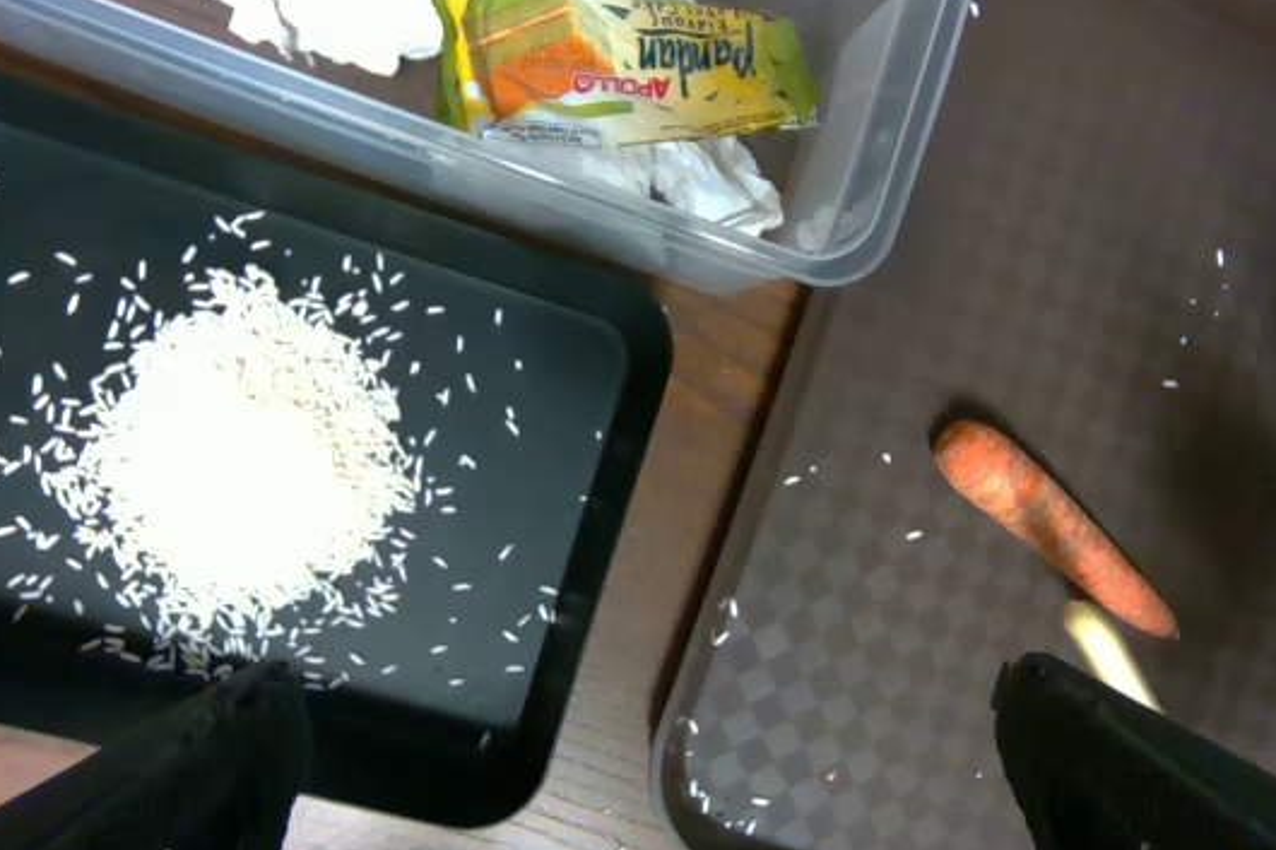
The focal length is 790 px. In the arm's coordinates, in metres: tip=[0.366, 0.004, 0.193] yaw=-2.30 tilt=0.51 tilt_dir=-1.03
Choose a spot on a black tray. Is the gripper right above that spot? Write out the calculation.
Black tray: pixel (114, 191)
Where the gripper would land: (557, 526)
Error right in the image ~ -0.156 m
Error up in the image ~ 0.117 m
Image right, in the arm's axes = (cos(yaw), sin(yaw)) = (cos(-2.30), sin(-2.30)) = (-0.666, -0.746)
Image up, in the arm's axes = (-sin(yaw), cos(yaw)) = (0.746, -0.666)
Move = error right * image right + error up * image up = -0.156 * (-0.666, -0.746) + 0.117 * (0.746, -0.666) = (0.191, 0.038) m
New position = tip + move = (0.366, 0.004) + (0.191, 0.038) = (0.557, 0.042) m
Distance to move = sqrt(0.191**2 + 0.038**2) = 0.195 m
Lined up (within 0.02 m)? 0.195 >= 0.02, so no
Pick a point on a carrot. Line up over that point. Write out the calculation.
Carrot: pixel (990, 470)
Where the gripper would land: (557, 526)
Error right in the image ~ 0.166 m
Error up in the image ~ 0.022 m
Image right, in the arm's axes = (cos(yaw), sin(yaw)) = (cos(-2.30), sin(-2.30)) = (-0.666, -0.746)
Image up, in the arm's axes = (-sin(yaw), cos(yaw)) = (0.746, -0.666)
Move = error right * image right + error up * image up = 0.166 * (-0.666, -0.746) + 0.022 * (0.746, -0.666) = (-0.094, -0.138) m
New position = tip + move = (0.366, 0.004) + (-0.094, -0.138) = (0.272, -0.134) m
Distance to move = sqrt((-0.094)**2 + (-0.138)**2) = 0.167 m
Lined up before moving (within 0.02 m)? 0.167 >= 0.02, so no
